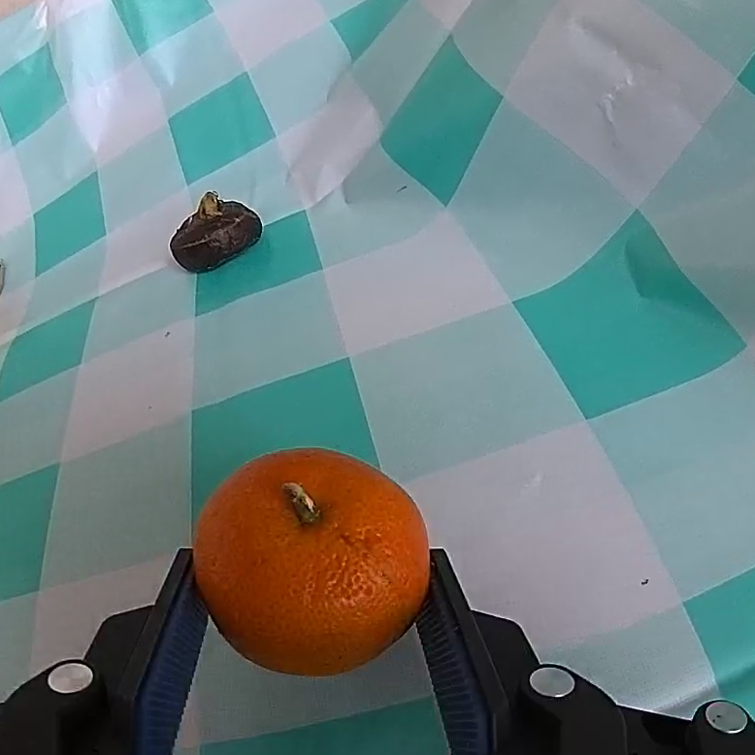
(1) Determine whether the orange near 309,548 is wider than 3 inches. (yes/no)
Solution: no
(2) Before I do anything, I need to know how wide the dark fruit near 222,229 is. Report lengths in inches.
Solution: around 1.5 inches
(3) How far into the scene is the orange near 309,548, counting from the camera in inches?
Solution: around 3.9 inches
